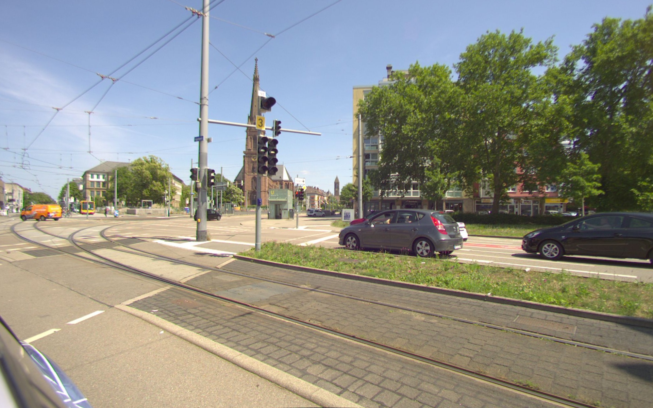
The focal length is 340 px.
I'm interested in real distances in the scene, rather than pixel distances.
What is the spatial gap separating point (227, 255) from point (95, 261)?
3.69m

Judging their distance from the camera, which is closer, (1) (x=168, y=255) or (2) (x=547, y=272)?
(2) (x=547, y=272)

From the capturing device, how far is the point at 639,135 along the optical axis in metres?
25.3

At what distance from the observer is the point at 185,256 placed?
35.5ft

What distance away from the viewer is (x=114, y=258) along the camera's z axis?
10.4m

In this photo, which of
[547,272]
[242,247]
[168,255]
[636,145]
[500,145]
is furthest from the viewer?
[500,145]

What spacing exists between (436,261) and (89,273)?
8.34 metres

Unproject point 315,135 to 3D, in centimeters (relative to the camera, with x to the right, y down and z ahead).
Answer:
(-37, -409, 2110)

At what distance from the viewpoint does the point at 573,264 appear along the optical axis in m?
9.11

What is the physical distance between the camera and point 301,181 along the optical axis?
96.4ft

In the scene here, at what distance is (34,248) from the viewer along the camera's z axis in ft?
43.4

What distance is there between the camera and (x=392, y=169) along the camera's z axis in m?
50.3

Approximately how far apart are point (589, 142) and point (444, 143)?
37.9 ft

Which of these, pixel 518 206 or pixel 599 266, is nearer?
pixel 599 266

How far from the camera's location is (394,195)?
57.5 m

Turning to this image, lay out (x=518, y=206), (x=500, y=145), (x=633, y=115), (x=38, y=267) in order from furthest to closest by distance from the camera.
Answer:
(x=518, y=206) > (x=500, y=145) > (x=633, y=115) > (x=38, y=267)

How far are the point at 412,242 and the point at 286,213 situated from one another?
3902cm

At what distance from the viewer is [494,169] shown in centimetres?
3823

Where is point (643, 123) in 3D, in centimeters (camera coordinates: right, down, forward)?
(2416, -578, 2544)

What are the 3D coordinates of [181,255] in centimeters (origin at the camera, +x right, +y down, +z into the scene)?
(-454, 166, 1103)

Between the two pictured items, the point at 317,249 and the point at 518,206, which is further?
the point at 518,206

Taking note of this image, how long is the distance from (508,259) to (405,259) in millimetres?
3374

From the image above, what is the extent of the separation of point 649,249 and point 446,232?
5087 millimetres
